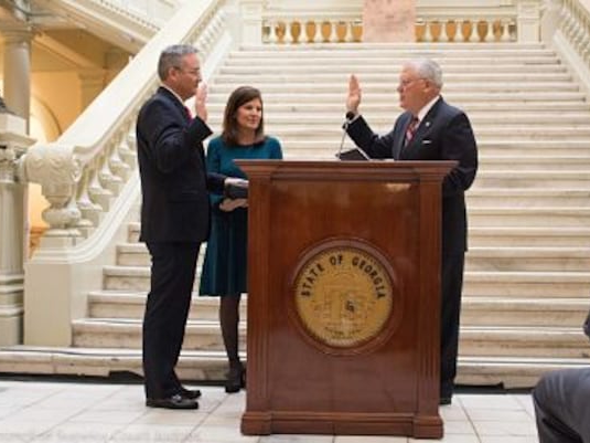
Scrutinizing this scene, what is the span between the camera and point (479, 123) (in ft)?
26.2

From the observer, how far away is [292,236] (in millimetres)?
3613

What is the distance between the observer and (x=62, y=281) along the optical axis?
5134 mm

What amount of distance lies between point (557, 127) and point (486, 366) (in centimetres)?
379

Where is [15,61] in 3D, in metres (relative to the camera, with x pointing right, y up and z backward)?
(-4.57, 2.62, -14.48)

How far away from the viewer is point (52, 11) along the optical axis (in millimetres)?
14191

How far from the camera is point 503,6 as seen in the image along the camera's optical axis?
41.5 feet

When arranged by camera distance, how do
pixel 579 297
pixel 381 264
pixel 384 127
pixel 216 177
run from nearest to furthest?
1. pixel 381 264
2. pixel 216 177
3. pixel 579 297
4. pixel 384 127

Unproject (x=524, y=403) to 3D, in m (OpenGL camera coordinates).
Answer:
(1.11, -0.88, -4.29)

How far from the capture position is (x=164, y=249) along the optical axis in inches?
162

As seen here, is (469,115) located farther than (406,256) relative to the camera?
Yes

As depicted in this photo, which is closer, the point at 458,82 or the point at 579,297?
the point at 579,297

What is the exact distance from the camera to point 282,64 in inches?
397

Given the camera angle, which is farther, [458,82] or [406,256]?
[458,82]

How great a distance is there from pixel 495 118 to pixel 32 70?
11.9 m

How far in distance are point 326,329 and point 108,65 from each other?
1420 centimetres

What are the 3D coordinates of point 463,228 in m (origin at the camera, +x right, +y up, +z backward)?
(0.81, -0.03, -4.21)

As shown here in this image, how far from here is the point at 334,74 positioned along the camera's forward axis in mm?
9653

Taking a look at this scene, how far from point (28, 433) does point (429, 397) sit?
1.64 m

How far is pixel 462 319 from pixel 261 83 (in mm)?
4788

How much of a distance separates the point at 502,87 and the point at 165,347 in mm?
5783

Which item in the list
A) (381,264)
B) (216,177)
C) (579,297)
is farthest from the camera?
(579,297)

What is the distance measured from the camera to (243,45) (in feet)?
37.2
